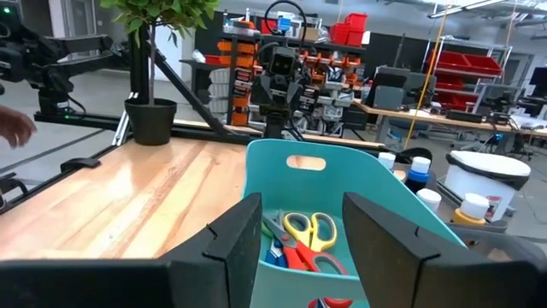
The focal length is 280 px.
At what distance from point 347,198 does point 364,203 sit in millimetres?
10

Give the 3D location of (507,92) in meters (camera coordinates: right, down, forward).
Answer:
(2.464, -0.664, 2.898)

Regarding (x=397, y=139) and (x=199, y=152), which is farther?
(x=397, y=139)

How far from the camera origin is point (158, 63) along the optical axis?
679 mm

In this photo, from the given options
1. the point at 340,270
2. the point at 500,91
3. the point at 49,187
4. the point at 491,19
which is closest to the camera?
the point at 340,270

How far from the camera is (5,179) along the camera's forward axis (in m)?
0.381

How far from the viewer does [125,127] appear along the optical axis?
0.670m

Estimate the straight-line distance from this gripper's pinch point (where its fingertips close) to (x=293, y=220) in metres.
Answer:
0.306

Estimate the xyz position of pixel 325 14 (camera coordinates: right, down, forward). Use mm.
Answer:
(846, -2367, 4607)

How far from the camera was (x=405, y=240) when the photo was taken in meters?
0.066

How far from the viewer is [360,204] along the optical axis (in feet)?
0.300

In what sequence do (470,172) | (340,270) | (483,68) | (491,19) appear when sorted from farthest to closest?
(491,19)
(483,68)
(470,172)
(340,270)

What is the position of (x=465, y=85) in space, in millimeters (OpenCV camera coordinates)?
(2737, -997, 3930)

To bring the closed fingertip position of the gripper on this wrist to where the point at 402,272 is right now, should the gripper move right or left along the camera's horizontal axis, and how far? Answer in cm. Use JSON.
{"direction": "right", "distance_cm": 2.0}

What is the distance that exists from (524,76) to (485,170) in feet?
13.876

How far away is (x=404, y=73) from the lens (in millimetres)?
2232

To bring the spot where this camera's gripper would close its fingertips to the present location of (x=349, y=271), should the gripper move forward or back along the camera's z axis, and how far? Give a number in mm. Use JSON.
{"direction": "forward", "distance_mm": 226}

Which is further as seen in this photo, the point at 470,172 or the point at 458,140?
the point at 458,140

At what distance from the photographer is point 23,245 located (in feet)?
1.046

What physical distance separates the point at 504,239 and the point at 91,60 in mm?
972

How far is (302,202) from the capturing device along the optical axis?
0.442 meters

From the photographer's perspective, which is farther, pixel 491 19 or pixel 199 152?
pixel 491 19

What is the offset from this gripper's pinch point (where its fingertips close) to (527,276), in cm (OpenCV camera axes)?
(2.3, -0.2, -7.3)

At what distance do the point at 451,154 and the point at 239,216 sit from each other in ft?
7.310

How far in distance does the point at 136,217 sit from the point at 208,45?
4.077 metres

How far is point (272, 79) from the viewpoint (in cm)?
57.2

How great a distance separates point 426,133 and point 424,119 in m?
2.859
